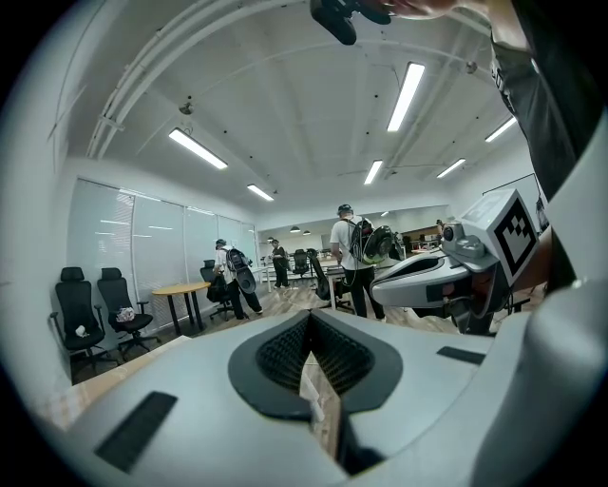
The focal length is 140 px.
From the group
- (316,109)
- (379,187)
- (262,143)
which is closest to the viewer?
(316,109)

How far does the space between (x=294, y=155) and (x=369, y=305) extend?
3.963m

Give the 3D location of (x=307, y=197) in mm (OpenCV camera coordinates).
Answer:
(50, -1669, 5317)

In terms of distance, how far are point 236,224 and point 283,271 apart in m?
2.219

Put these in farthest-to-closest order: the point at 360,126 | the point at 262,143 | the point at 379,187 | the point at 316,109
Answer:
the point at 379,187
the point at 262,143
the point at 360,126
the point at 316,109

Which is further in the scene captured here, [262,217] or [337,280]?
[262,217]

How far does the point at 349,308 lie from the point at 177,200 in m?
3.931

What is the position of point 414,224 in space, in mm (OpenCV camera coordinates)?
(4941, -771, 5559)

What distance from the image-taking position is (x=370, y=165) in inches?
161.75

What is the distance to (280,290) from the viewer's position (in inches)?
164.14

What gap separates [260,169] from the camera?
3.973 metres

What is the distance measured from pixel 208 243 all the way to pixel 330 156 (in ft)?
13.134

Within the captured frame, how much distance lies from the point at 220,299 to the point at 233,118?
3.489 meters

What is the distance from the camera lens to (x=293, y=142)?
3038mm

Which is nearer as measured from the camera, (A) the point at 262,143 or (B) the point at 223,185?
(A) the point at 262,143

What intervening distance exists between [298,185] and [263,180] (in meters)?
1.395

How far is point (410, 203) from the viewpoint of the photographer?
4609mm

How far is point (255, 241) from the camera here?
5466mm

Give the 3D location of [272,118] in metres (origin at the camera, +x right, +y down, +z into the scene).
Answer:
(-0.672, -2.435, 2.279)

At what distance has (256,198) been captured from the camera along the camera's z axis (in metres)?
5.394

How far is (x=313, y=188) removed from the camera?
5.273m

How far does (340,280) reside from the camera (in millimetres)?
2203
